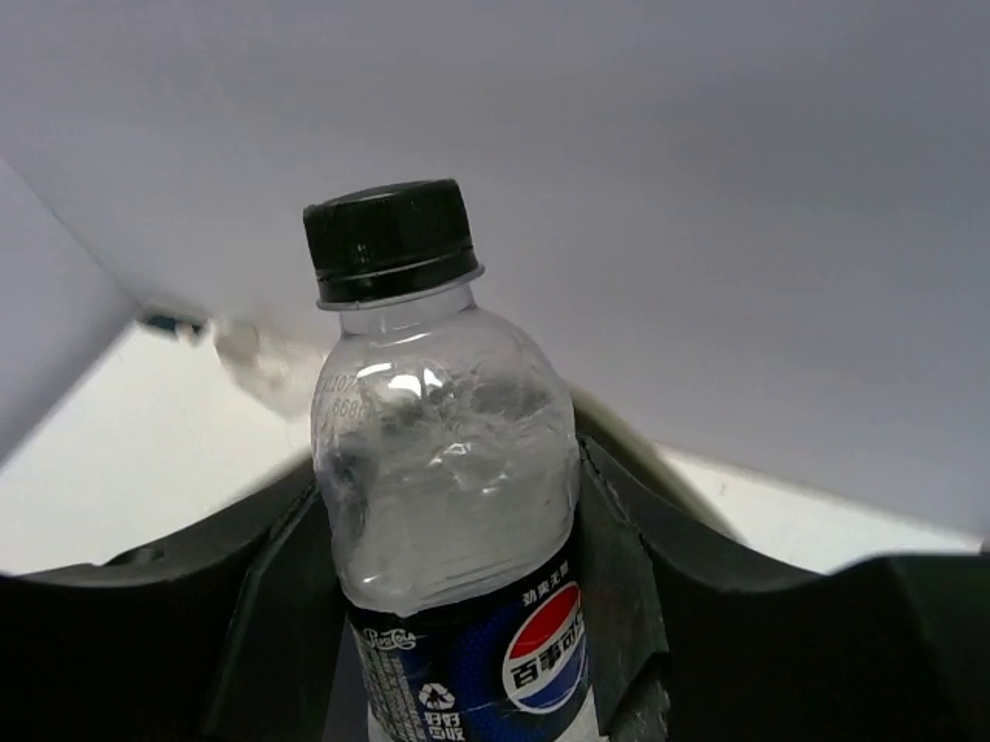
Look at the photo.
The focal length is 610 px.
<question>Side offset from my fingertips to the bottle at (444, 447), in m?</question>
<answer>0.002 meters left</answer>
<question>What is the lateral distance, with direction, from the gripper tips to the small black label at (489, 668), in m?</question>
<answer>0.006 meters right</answer>
